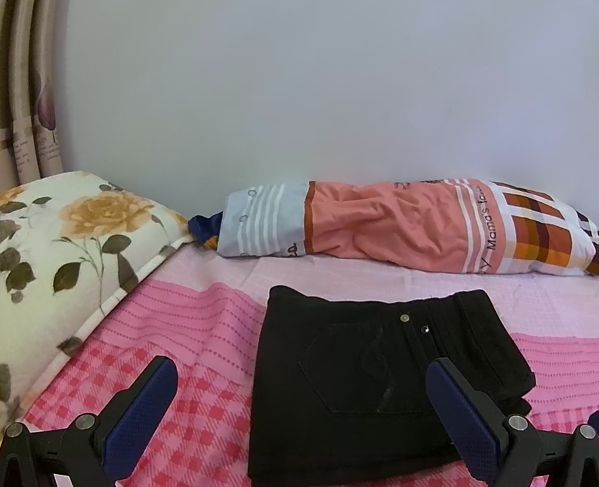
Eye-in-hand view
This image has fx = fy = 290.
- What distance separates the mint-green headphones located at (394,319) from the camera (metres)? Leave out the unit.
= no mint-green headphones in view
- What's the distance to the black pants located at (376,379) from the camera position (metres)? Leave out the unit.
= 0.244
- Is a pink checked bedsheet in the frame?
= yep
